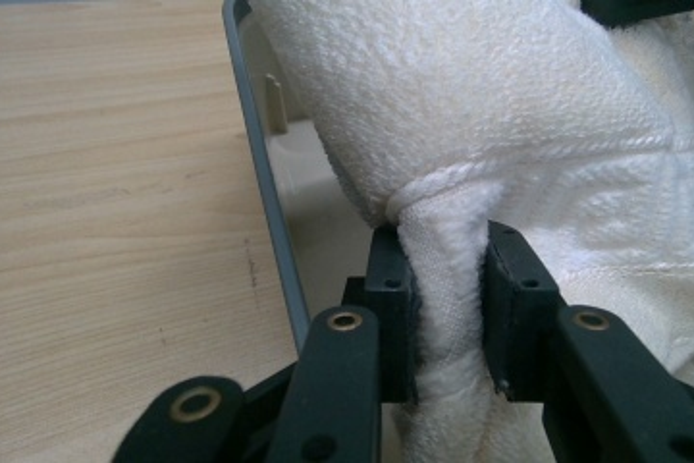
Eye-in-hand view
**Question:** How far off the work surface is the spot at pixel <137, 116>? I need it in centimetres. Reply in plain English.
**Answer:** Its height is 0.0 centimetres.

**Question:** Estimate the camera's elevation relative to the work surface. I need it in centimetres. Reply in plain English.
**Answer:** It's 19.1 centimetres up.

